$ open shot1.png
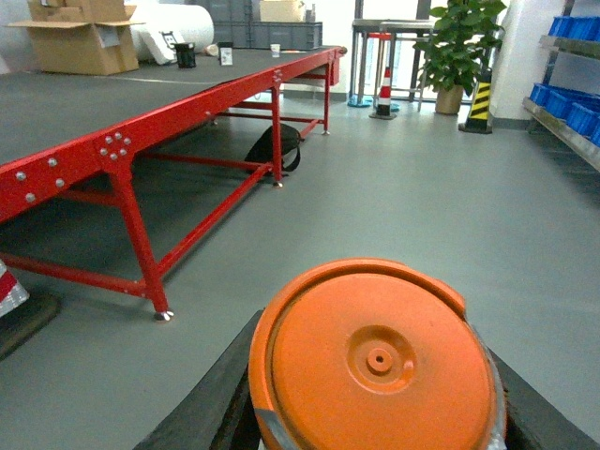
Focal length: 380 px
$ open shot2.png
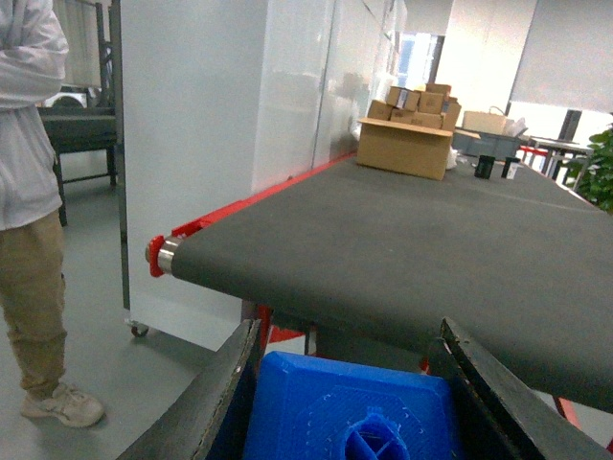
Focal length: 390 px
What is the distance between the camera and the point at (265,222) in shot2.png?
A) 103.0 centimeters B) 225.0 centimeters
A
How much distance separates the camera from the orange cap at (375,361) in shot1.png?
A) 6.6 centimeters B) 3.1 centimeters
A
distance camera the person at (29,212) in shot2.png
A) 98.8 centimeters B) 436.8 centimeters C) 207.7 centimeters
A
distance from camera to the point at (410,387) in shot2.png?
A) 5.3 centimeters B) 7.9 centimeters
B
